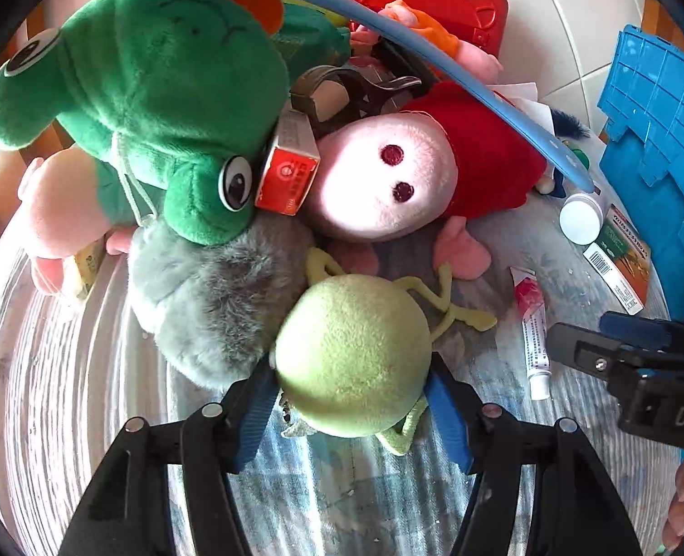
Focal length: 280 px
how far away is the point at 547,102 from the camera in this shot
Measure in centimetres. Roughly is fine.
47 centimeters
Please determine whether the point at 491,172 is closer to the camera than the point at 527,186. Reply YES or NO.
YES
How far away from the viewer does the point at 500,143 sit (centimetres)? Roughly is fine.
13 centimeters
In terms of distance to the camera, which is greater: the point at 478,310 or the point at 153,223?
The point at 478,310
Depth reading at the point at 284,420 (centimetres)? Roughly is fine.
12 centimeters
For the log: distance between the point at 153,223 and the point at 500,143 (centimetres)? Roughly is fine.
18 centimeters
